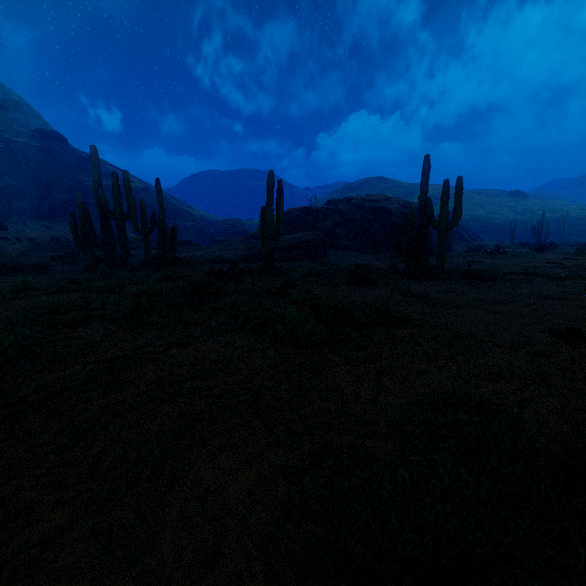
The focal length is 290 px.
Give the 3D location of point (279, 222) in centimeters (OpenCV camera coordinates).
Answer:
(-47, -253, 1043)

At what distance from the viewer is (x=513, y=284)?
801 centimetres

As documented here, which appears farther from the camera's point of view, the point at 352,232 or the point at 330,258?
the point at 352,232

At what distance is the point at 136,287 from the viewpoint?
24.9 feet

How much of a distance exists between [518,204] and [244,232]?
232 feet

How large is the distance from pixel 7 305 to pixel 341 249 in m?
17.2

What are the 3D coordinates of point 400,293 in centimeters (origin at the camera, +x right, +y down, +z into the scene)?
(258, 1, 702)

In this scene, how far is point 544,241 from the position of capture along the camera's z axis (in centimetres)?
3397

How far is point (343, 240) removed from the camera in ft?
69.5

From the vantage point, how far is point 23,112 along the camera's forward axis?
2034 inches

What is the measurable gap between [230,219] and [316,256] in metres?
36.1

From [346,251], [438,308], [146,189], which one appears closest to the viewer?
[438,308]

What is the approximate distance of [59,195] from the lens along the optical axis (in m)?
37.5

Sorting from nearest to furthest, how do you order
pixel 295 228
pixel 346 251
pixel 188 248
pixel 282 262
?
1. pixel 282 262
2. pixel 346 251
3. pixel 295 228
4. pixel 188 248

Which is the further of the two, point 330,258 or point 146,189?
point 146,189

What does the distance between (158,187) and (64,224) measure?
30.7m

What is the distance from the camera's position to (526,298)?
6.16 meters

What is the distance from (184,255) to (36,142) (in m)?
44.3

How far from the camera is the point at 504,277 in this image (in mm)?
9320

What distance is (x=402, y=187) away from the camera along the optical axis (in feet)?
260

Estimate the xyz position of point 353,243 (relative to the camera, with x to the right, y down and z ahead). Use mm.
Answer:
(4351, -3566, 20938)

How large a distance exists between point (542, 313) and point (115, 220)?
16034mm

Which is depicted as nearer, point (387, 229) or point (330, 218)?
point (387, 229)
